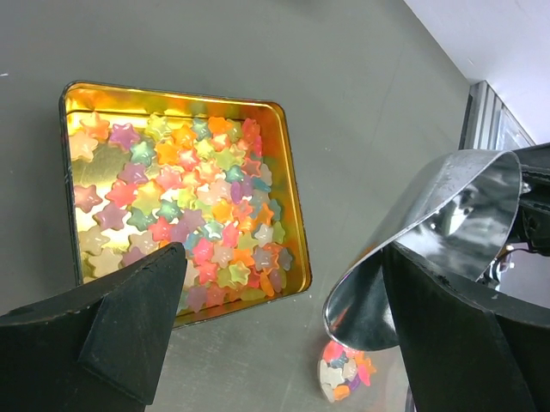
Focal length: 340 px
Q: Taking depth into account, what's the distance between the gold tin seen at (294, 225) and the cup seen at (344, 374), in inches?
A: Estimated: 6.6 inches.
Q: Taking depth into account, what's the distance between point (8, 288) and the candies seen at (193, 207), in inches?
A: Estimated: 5.3 inches.
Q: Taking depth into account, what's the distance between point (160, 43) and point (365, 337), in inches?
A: Estimated: 11.7 inches.
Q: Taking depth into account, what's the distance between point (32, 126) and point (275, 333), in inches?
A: Estimated: 10.4 inches.
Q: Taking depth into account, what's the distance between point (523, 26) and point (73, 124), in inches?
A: Estimated: 27.0 inches.
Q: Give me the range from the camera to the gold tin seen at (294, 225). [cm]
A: It's roughly 30.5 centimeters from the lens.
